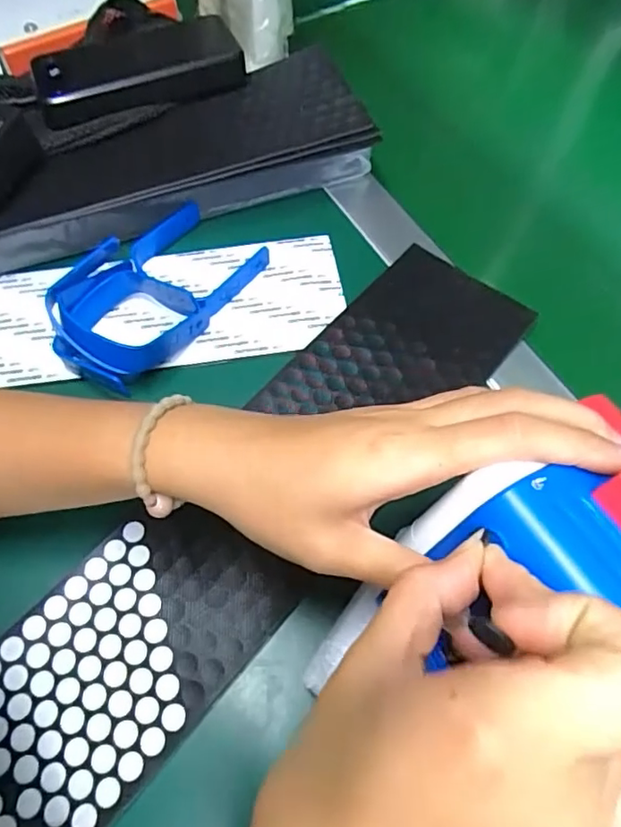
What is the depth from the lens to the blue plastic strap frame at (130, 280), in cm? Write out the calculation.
Edge pixels: (99, 384), (264, 246)
Actual size across the line of sight ≈ 14.3 cm
Size in the image = sqrt((264 - 99)^2 + (384 - 246)^2) = 215 px
Focal length ≈ 570 px
Distance = focal length * actual size / size in the image = 570 * 14.3 / 215 = 37.9 cm
